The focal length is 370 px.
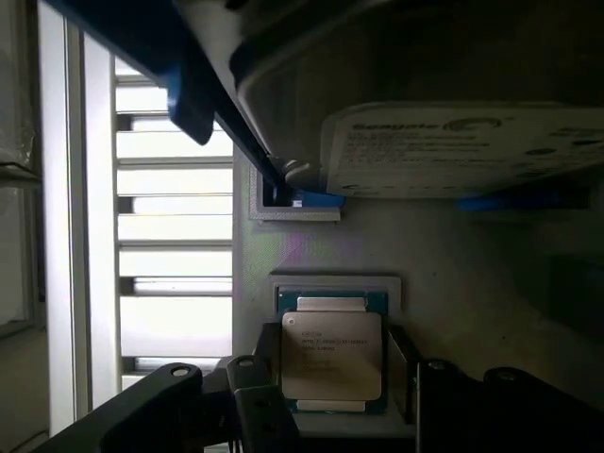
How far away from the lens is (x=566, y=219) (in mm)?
136

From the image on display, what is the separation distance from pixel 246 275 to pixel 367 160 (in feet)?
0.340

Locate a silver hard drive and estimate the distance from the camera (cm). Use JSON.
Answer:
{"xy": [453, 150], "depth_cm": 7.4}

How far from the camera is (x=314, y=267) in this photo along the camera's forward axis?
6.69 inches

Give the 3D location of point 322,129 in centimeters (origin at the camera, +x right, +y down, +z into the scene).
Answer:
(0.3, -1.7, 6.1)

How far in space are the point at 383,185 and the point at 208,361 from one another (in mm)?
123

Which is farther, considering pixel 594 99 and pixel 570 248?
pixel 570 248

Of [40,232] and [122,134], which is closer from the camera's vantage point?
[122,134]

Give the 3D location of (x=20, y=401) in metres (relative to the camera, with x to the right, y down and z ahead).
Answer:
(-0.805, 0.489, 1.053)

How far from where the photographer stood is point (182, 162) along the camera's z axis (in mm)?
180

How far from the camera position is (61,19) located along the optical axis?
7.03 inches

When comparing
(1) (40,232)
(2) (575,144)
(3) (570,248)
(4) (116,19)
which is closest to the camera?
(4) (116,19)

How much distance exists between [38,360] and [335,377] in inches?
47.99

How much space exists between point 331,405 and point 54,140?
0.178 metres

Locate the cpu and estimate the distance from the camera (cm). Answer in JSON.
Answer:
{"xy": [329, 352], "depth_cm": 14.4}

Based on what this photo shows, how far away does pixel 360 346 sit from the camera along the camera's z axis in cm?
14.4

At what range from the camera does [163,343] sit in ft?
0.602

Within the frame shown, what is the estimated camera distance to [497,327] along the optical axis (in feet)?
0.548

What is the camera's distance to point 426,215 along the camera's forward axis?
168 mm
